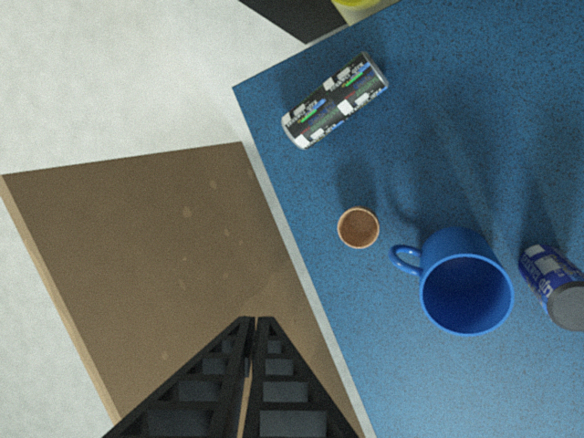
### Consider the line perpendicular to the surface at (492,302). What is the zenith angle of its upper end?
90°

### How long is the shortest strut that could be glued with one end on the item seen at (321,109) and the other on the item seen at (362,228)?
9.6 cm

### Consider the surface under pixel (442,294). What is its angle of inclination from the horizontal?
89°

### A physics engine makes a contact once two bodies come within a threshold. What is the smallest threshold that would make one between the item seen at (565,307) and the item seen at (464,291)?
2.8 cm

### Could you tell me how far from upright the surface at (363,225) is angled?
90°

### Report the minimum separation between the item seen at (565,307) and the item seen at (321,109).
26.6 cm

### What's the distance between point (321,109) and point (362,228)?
17.3 cm

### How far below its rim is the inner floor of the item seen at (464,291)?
11.8 cm

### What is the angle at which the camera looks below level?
69°

